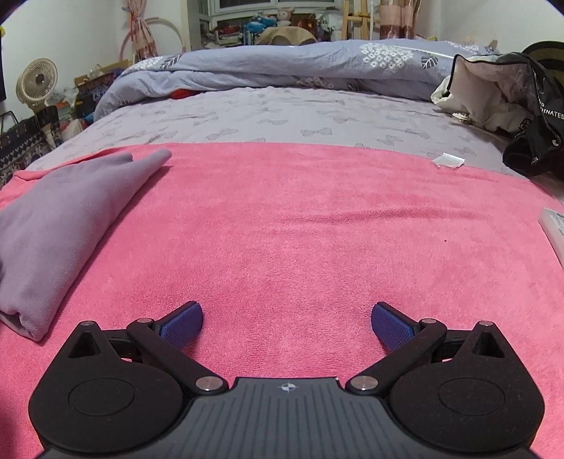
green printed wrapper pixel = Not in this picture.
